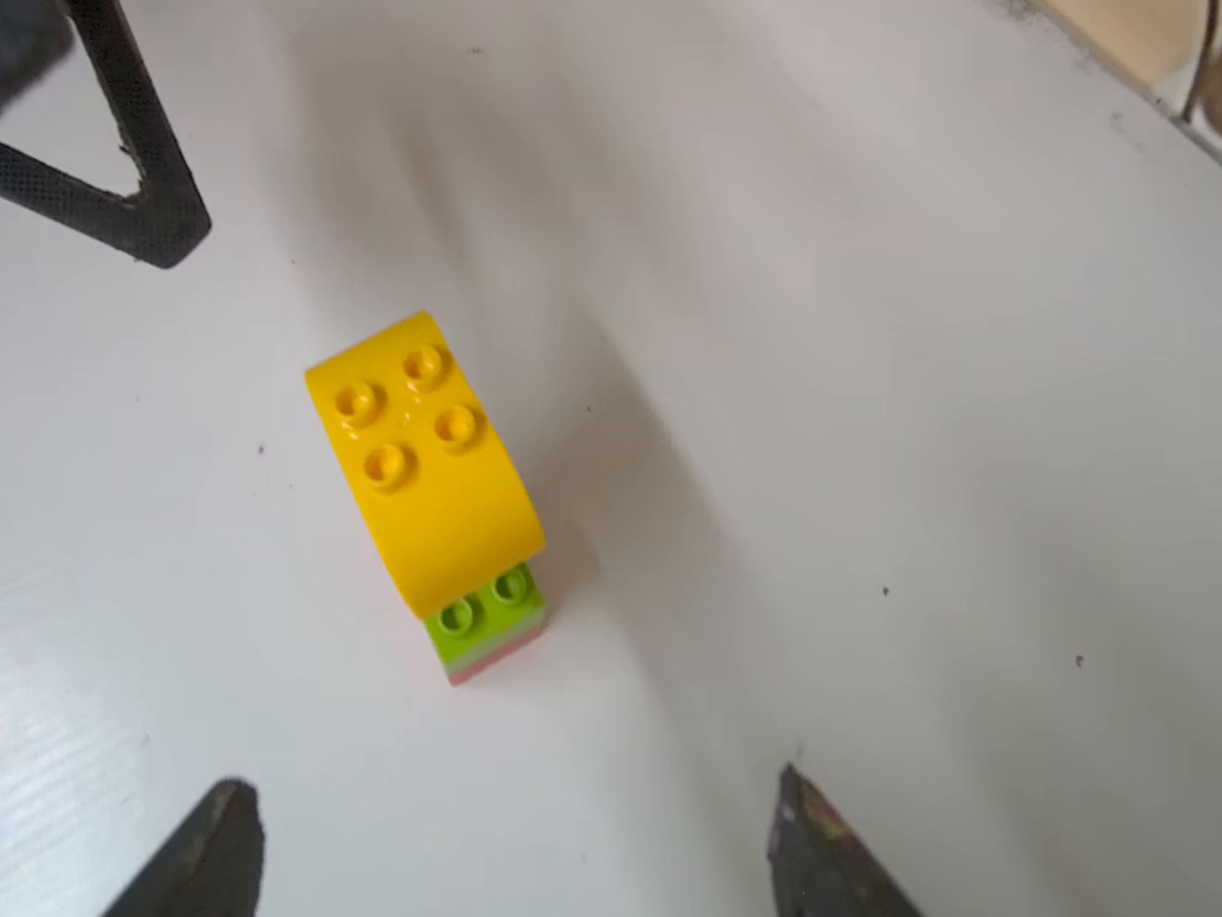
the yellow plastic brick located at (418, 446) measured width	33 millimeters
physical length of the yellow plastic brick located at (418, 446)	58 millimeters
